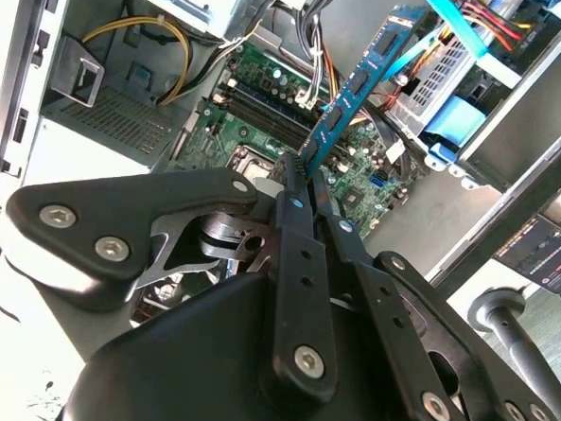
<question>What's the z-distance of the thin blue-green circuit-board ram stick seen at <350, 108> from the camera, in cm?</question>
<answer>Approximately 15.8 centimetres.</answer>
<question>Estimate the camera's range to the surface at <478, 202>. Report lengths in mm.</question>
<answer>Maybe 333 millimetres.</answer>
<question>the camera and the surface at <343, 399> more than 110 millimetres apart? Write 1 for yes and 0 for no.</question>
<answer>0</answer>
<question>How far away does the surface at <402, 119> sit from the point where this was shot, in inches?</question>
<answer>Roughly 12.2 inches from the viewpoint.</answer>
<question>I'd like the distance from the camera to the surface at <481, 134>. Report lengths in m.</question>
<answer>The depth is 0.266 metres.</answer>
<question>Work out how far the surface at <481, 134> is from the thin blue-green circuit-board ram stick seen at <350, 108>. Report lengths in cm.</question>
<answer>Straight line: 15.7 centimetres.</answer>
